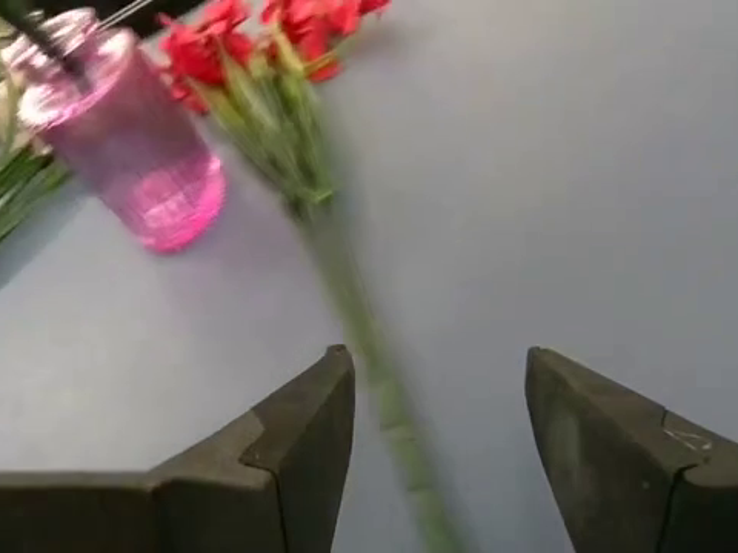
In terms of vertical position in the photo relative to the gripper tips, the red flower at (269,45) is further up.
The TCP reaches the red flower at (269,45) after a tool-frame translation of 7.7 centimeters to the left, 8.3 centimeters up and 18.8 centimeters forward.
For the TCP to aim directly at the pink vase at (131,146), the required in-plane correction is 10.8 centimeters to the left and 4.0 centimeters up.
